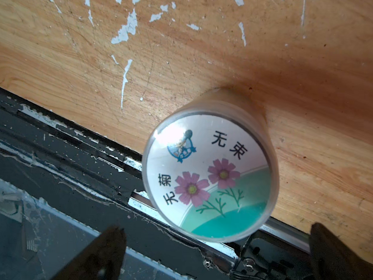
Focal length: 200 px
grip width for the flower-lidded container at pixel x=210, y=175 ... 3.3 in
